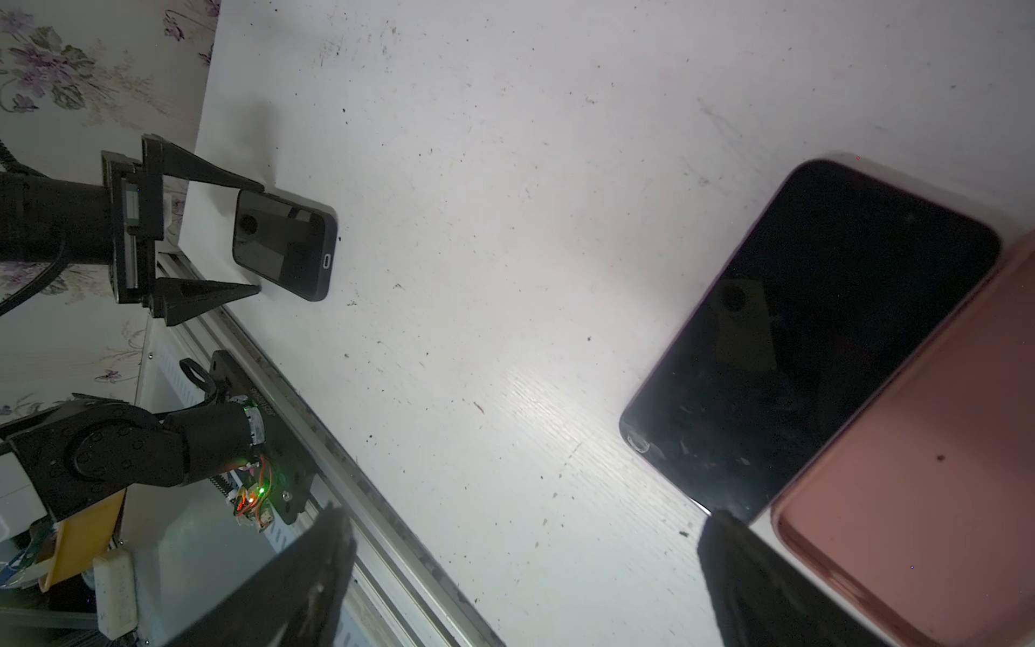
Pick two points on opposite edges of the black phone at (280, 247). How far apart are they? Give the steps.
True size ~ 7.6 cm
Edges: (270, 280), (296, 203)
Size in pixels = sqrt((296 - 270)**2 + (280 - 203)**2) = 81 px
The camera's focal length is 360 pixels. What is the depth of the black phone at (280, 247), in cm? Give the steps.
Depth = focal length * true size / size in pixels = 360 * 7.6 / 81 = 33.8 cm
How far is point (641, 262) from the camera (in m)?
0.19
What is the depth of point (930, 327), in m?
0.14
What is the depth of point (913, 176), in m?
0.14
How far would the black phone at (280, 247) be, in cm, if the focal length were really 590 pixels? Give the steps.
Depth = focal length * true size / size in pixels = 590 * 7.6 / 81 = 55.4 cm
